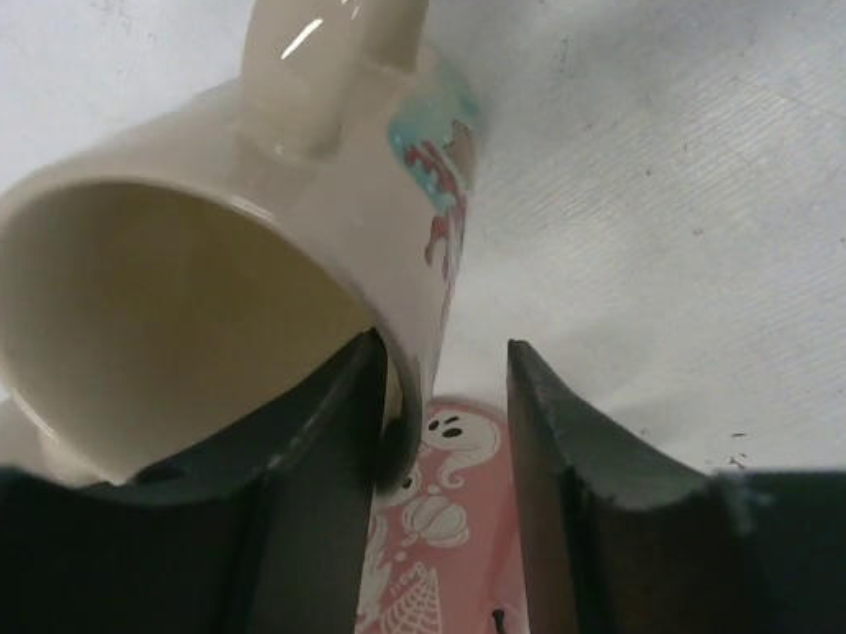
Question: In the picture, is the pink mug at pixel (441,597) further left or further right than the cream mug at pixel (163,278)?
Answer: right

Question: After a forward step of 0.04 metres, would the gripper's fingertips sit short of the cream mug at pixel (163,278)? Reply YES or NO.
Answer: NO

